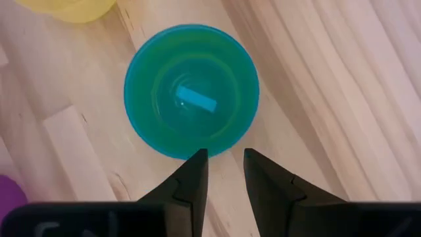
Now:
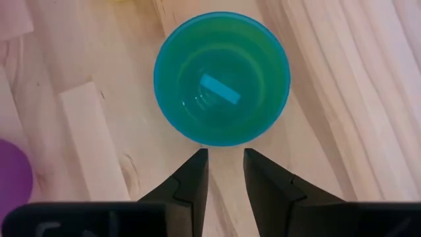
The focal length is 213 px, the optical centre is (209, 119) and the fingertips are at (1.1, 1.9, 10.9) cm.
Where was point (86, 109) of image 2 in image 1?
[70, 133]
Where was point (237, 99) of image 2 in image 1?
[214, 106]
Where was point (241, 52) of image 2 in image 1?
[212, 59]
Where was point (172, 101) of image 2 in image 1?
[148, 117]
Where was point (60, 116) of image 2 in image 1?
[46, 143]
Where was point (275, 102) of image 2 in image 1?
[250, 103]
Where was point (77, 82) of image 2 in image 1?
[58, 108]
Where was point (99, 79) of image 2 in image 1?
[79, 103]
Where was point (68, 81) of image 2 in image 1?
[48, 107]
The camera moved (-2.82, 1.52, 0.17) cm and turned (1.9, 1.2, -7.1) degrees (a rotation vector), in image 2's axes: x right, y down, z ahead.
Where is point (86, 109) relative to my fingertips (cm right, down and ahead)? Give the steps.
Match in image 1: (70, 133)
Lens distortion: small
Corrected for the turn = (70, 133) rotated by (-1.9, -1.2, 7.1) degrees = (62, 122)
Parallax in x = 62 - 86 = -24 px
Pixels from centre = 62 - 209 = -147 px
Depth = (focal length * move right - pixels from centre * move ahead) / parallax = (213 * (-2.82) - (-147) * 0.17) / (-24) = (-600.66 - (-24.99)) / (-24) = -575.67 / (-24) = 24.0 cm
Right of the camera = (x - centre x) * depth / focal length = (86 - 209) * 24.0 / 213 = -13.9 cm
Down from the camera = (y - centre y) * depth / focal length = (109 - 119) * 24.0 / 213 = -1.1 cm
From the fingertips = (right, down, depth) - fingertips = (-13.9, -1.1, 24.0) - (1.1, 1.9, 10.9) = (-15.0, -3.0, 13.1) cm
Between the fingers? no
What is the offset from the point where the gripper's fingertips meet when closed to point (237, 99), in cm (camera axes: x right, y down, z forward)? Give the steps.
Match in image 1: (214, 106)
Lens distortion: small
Corrected for the turn = (214, 106) rotated by (-1.9, -1.2, 7.1) degrees = (211, 114)
Parallax in x = 211 - 237 = -26 px
Pixels from centre = 211 - 209 = 2 px
Depth = (focal length * move right - pixels from centre * move ahead) / parallax = (213 * (-2.82) - 2 * 0.17) / (-26) = (-600.66 - 0.34) / (-26) = -601 / (-26) = 23.1 cm
Right of the camera = (x - centre x) * depth / focal length = (237 - 209) * 23.1 / 213 = 3.0 cm
Down from the camera = (y - centre y) * depth / focal length = (99 - 119) * 23.1 / 213 = -2.2 cm
From the fingertips = (right, down, depth) - fingertips = (3.0, -2.2, 23.1) - (1.1, 1.9, 10.9) = (1.9, -4.1, 12.2) cm
Between the fingers? no
